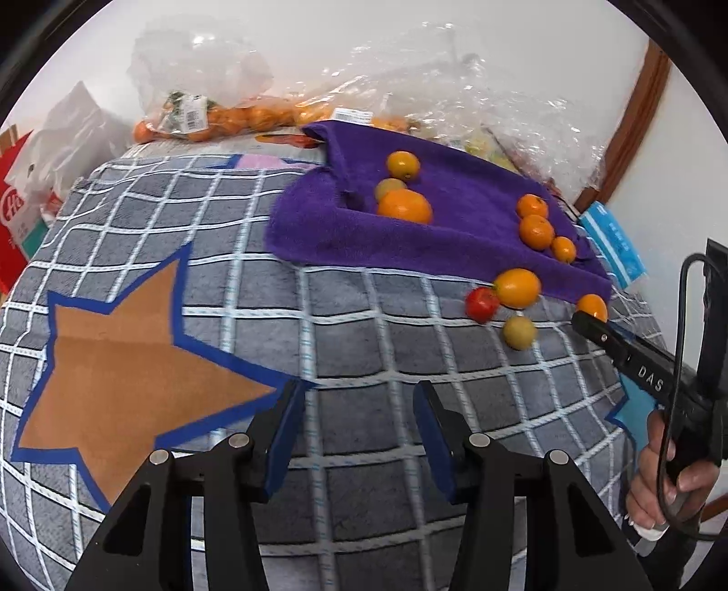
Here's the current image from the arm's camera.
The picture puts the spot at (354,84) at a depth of 11.4 in.
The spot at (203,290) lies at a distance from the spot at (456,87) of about 17.3 in.
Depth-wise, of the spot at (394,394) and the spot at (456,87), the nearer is the spot at (394,394).
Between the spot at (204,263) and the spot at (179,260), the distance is 0.8 in.
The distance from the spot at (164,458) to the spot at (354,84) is 17.0 in.
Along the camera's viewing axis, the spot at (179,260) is 5.9 in out.
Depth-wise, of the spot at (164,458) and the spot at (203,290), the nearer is the spot at (164,458).
